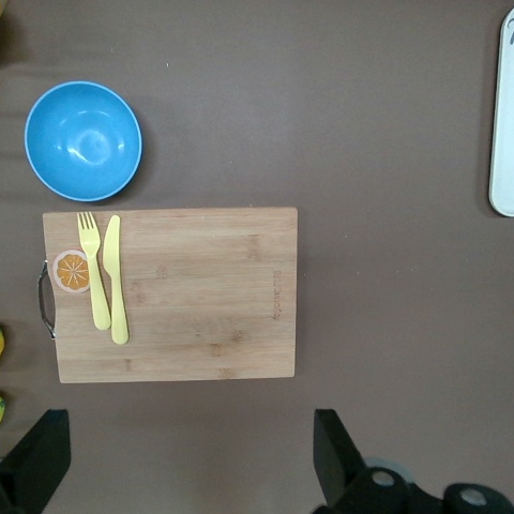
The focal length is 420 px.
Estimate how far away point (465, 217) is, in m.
0.567
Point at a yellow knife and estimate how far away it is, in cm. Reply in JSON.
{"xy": [111, 241], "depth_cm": 54.2}
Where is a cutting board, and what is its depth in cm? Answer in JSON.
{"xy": [209, 273], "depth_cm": 55.7}
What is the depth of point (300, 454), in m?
0.620
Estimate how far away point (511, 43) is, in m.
0.527
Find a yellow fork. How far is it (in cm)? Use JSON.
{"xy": [90, 240], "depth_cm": 53.8}
